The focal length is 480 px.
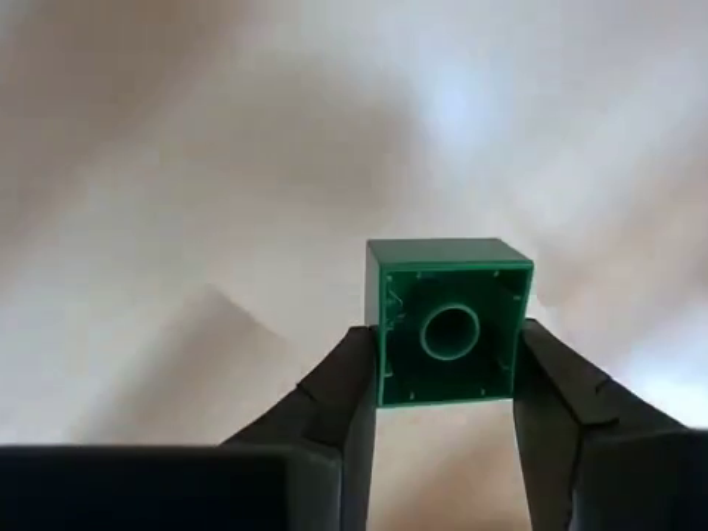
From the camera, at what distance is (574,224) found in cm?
18.6

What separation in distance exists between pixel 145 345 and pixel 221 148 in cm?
7.6

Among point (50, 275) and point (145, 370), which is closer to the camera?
point (50, 275)

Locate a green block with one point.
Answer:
(449, 320)

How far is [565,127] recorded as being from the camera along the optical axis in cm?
16.8

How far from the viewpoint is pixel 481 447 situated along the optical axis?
230 millimetres

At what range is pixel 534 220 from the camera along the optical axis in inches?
7.17

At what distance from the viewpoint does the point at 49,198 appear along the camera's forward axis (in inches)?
5.78

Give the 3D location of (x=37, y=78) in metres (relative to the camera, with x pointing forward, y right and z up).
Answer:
(0.134, -0.086, 0.051)

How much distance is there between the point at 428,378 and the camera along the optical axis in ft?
0.325

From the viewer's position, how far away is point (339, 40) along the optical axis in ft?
0.470

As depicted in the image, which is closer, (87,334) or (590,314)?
(87,334)

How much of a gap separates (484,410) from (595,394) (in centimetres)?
15.8

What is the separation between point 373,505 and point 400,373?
0.163m

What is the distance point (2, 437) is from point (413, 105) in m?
0.187

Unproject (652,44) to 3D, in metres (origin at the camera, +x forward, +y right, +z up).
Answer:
(0.161, 0.104, 0.077)

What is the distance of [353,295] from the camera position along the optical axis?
0.593ft
